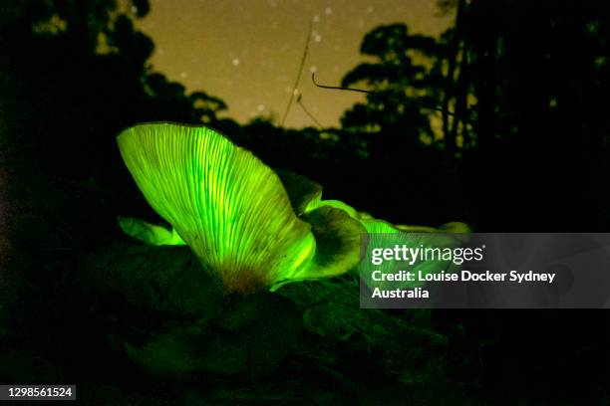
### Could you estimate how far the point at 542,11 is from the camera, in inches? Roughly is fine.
roughly 21 in

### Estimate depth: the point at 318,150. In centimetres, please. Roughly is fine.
roughly 65 cm

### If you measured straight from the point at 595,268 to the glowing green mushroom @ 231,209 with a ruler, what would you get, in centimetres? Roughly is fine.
roughly 34 cm

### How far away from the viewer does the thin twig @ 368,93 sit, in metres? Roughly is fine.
roughly 0.50 m

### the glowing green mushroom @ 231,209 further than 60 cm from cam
no

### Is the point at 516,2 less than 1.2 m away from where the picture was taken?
yes

